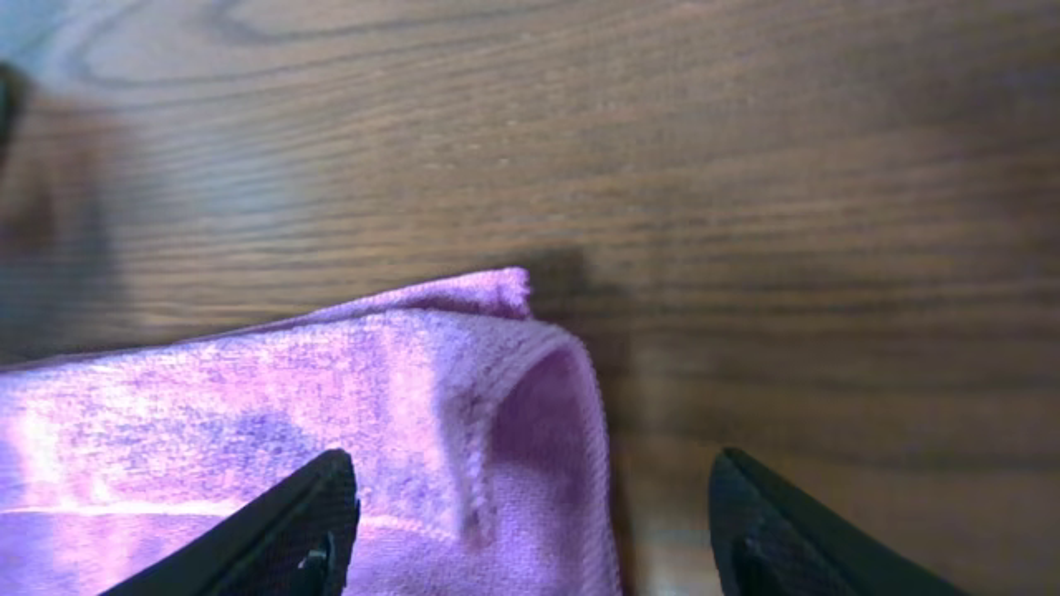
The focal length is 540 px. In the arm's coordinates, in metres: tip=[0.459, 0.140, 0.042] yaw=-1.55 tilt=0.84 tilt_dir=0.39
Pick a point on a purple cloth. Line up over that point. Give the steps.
Purple cloth: pixel (418, 378)
Going straight down, the gripper lands at: (588, 490)
Error right in the image ≈ -0.039 m
Error up in the image ≈ 0.027 m
Image right, in the arm's axes = (cos(yaw), sin(yaw)) = (cos(-1.55), sin(-1.55)) = (0.021, -1.000)
Image up, in the arm's axes = (-sin(yaw), cos(yaw)) = (1.000, 0.021)
Move = error right * image right + error up * image up = -0.039 * (0.021, -1.000) + 0.027 * (1.000, 0.021) = (0.026, 0.040) m
Goal = tip + move = (0.459, 0.140) + (0.026, 0.040) = (0.485, 0.180) m
Distance to move = sqrt(0.026^2 + 0.040^2) = 0.048 m
Lined up to begin with (within 0.02 m)? 0.048 >= 0.02, so no
